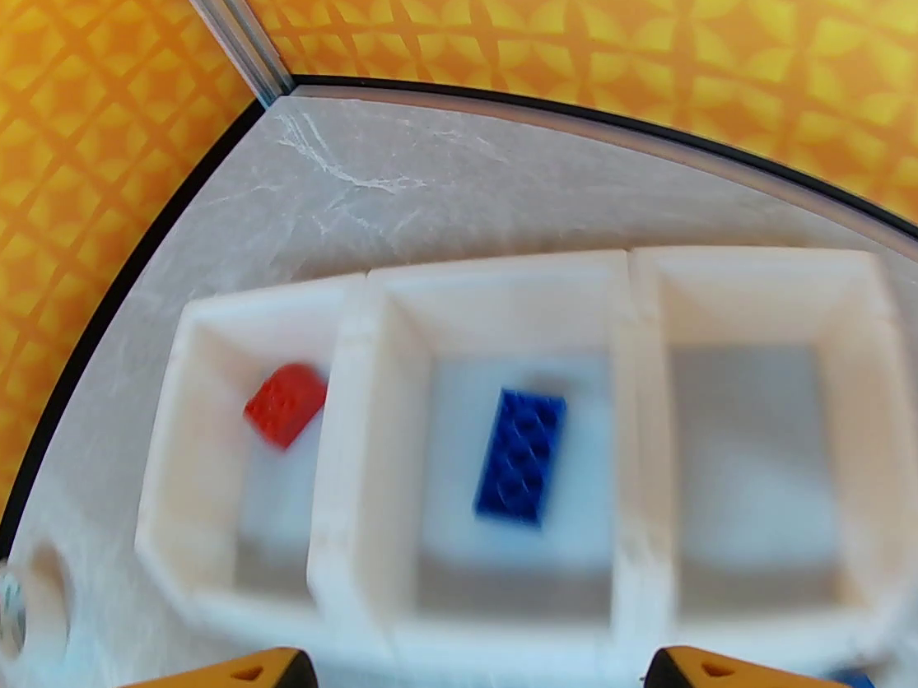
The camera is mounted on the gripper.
Before I go further, how long is the blue lego seen at column 525, row 434 (cm)? Round it. Just the number.
6
Is the blue lego seen at column 525, row 434's width under 2 cm? Yes or no?
no
How far back from the lens is the blue lego seen at column 525, row 434 (cm)? Round it. Just the number.
27
Depth of the red lego seen at column 291, row 397 from the viewer (cm)? Round it. Just the number.
31
